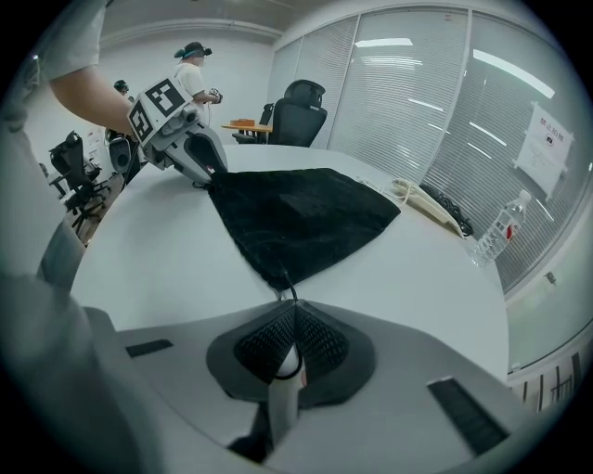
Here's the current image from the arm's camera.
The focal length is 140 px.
<question>Which is farther from the spot the photo was taken from, the office chair at pixel (302, 110) or the spot at (267, 181)?
[A] the spot at (267, 181)
[B] the office chair at pixel (302, 110)</question>
<answer>B</answer>
<question>Range to the spot at (331, 133)?
[A] 77 inches
[B] 53 inches</question>
<answer>B</answer>
<question>The spot at (377, 236) — depth?
[A] 4 inches
[B] 8 inches</question>
<answer>B</answer>
<question>Depth estimate for the spot at (388, 301), please.
[A] 20 inches
[B] 10 inches
[C] 5 inches
[D] 2 inches</question>
<answer>C</answer>
<question>Compute the depth of the spot at (286, 249) in camera coordinates.
[A] 3 inches
[B] 6 inches
[C] 2 inches</question>
<answer>B</answer>
<question>Which is nearer to the camera, would you say: the spot at (318, 198) or the spot at (283, 355)?
[A] the spot at (318, 198)
[B] the spot at (283, 355)</question>
<answer>B</answer>
